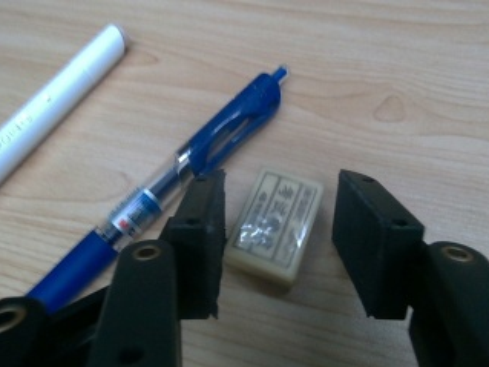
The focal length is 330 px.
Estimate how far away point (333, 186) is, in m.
0.119
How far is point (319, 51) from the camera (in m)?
0.152
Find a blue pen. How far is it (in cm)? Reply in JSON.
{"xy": [247, 112], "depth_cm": 12.6}
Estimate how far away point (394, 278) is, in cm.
7.1
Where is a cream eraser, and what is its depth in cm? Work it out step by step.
Pixel: (269, 235)
Edge pixels: (257, 274), (290, 174)
Apparent size = sqrt((290 - 257)^2 + (274 - 174)^2) = 105 px
Actual size ≈ 3.5 cm
Distance from the camera = focal length * actual size / apparent size = 330 * 3.5 / 105 = 11.0 cm
